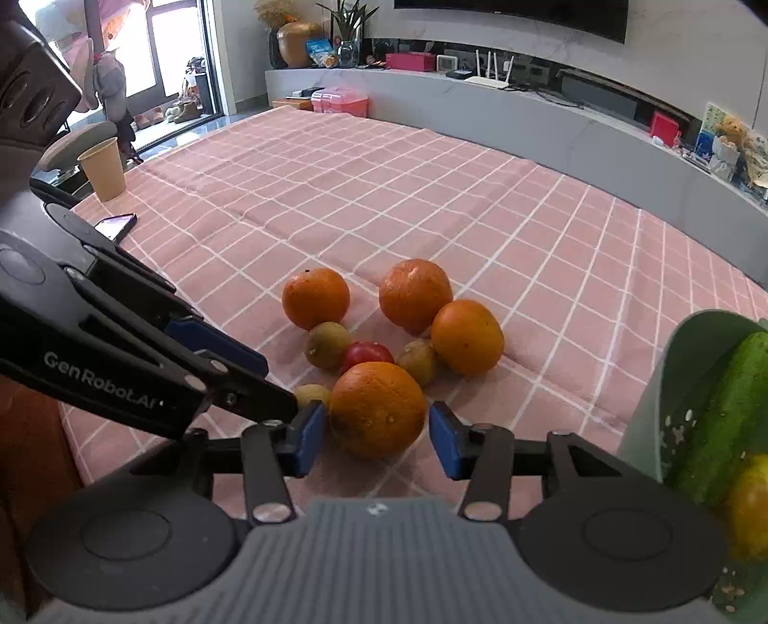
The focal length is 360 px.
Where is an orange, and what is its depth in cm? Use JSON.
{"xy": [377, 406], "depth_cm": 15.2}
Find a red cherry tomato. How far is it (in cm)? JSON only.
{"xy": [358, 352], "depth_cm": 19.7}
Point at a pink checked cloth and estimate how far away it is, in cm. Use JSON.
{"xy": [588, 282], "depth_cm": 26.7}
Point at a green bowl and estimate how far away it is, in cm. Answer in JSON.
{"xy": [676, 373], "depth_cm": 14.8}
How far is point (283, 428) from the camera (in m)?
0.106
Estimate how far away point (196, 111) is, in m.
2.360
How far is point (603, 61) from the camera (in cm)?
105.6
